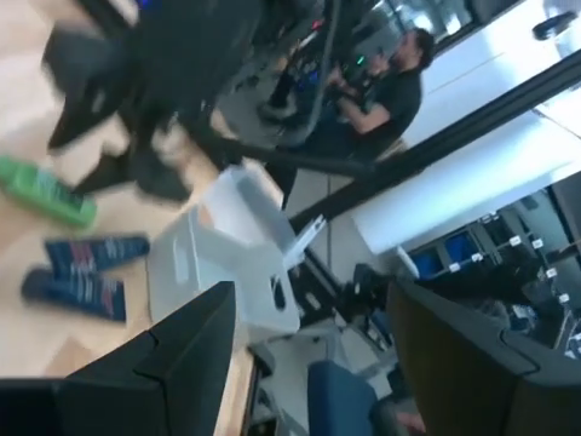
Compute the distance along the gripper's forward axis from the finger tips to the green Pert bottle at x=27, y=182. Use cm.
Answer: Estimated 25.4 cm.
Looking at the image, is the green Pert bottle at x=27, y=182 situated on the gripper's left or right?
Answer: Left, judging by the image.
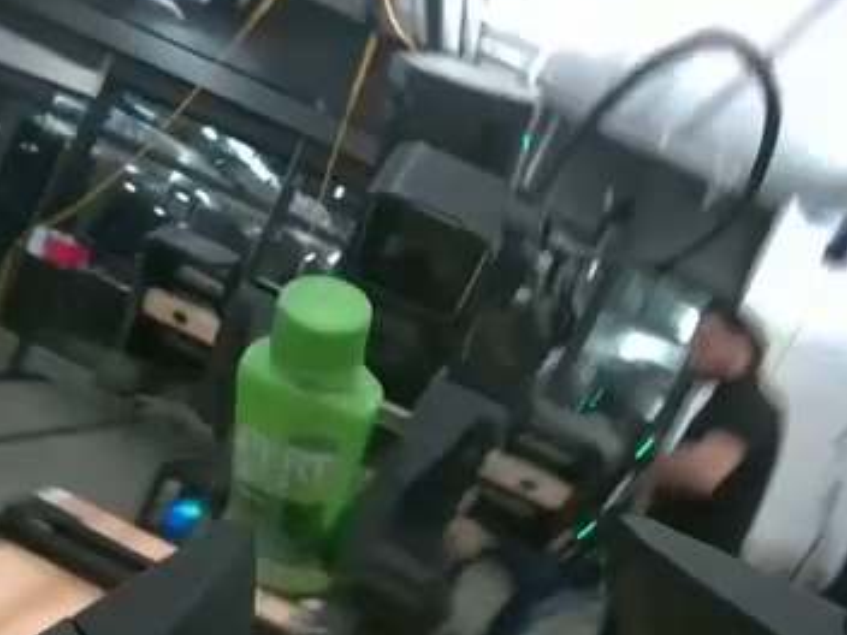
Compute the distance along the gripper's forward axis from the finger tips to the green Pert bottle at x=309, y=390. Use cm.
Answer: Estimated 7.9 cm.
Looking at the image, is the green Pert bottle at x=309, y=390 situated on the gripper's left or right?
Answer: Left, judging by the image.
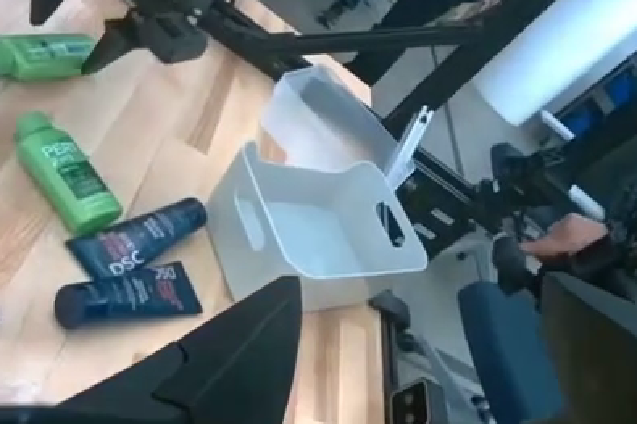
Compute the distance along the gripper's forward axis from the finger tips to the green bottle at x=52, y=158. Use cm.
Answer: Estimated 26.1 cm.
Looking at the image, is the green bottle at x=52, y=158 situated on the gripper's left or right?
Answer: Left, judging by the image.
